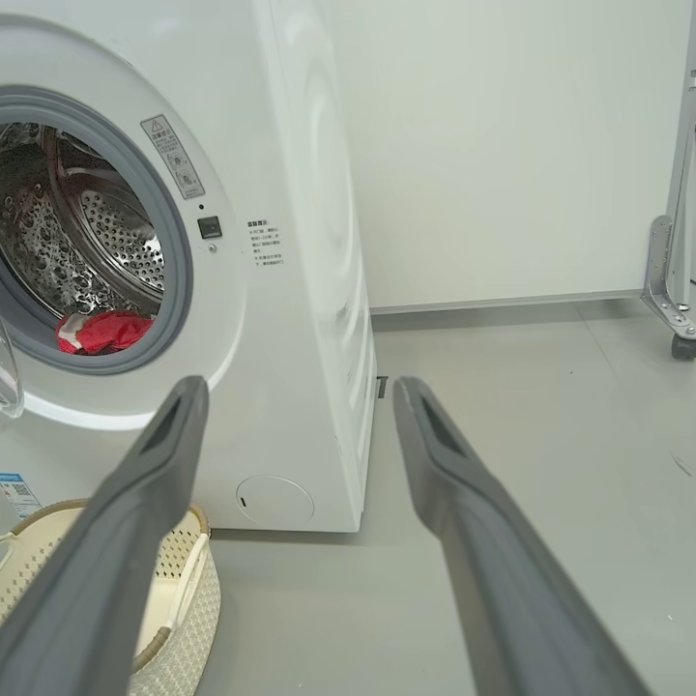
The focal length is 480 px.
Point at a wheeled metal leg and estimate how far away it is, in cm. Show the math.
Pixel: (683, 346)
Edge pixels: (650, 235), (685, 359)
Size in the image = sqrt((685 - 650)^2 + (359 - 235)^2) = 129 px
Actual size: about 23.8 cm
Depth = focal length * actual size / size in the image = 480 * 23.8 / 129 = 88.6 cm
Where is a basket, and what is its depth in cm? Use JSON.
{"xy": [22, 544], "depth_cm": 58.4}
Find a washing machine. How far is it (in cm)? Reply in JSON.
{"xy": [112, 136], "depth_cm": 42.1}
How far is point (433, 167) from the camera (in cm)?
89.2
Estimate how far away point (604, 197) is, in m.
0.849
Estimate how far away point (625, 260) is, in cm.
90.2
